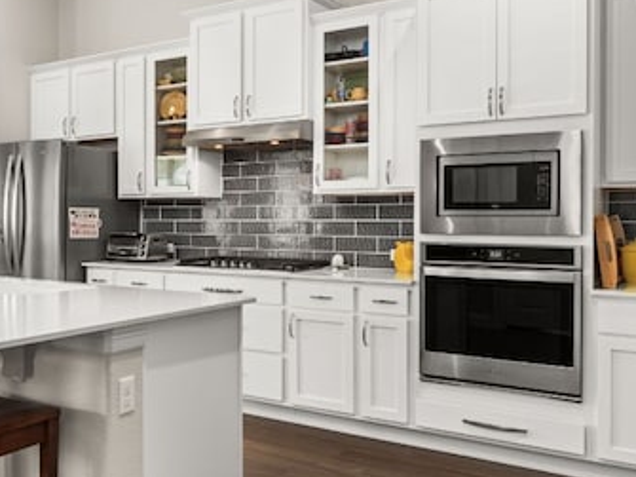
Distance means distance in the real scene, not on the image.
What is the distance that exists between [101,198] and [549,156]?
3.19 m

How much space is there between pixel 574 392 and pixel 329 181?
1803 millimetres

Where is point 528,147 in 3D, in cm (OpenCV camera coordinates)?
(100, -44, 364)

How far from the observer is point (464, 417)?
380cm

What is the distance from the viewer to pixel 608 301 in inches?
137

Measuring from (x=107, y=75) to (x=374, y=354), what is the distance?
2.97 m

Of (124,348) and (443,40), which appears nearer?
(124,348)

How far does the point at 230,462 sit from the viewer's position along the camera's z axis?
9.48 ft

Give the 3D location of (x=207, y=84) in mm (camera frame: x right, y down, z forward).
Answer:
(-733, -1020, 4797)

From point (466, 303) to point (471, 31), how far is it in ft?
4.47

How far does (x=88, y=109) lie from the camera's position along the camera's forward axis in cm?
550

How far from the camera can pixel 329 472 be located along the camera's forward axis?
11.6 feet

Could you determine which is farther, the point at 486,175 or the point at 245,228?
the point at 245,228

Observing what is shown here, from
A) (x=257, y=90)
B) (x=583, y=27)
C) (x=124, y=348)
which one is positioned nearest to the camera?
(x=124, y=348)

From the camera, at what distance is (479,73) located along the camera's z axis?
12.3 ft

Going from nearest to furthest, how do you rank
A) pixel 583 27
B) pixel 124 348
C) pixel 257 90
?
pixel 124 348
pixel 583 27
pixel 257 90

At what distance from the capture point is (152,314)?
92.0 inches

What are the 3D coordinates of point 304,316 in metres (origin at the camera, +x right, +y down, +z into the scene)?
(-0.08, 0.44, 4.20)

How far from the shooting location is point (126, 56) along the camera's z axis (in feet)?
17.4

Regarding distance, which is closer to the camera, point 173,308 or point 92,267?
point 173,308

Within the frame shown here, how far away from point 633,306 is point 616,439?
601 millimetres

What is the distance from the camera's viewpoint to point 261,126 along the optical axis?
181 inches

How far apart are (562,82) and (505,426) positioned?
1660 millimetres
